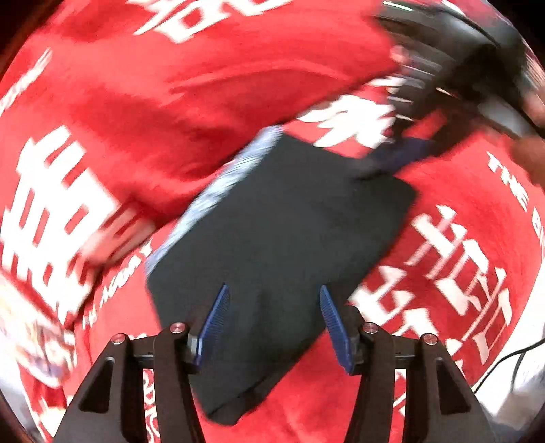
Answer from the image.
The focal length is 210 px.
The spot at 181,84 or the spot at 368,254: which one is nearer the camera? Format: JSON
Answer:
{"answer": "spot at 368,254"}
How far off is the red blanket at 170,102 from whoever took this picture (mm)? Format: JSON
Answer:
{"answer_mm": 235}
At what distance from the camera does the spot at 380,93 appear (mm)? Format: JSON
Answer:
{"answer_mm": 312}
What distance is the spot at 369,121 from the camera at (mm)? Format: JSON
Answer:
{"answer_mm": 285}
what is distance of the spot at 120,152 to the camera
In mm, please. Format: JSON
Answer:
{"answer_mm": 246}
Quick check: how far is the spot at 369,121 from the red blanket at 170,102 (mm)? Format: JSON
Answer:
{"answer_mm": 310}
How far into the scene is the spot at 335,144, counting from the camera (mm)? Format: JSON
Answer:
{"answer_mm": 288}
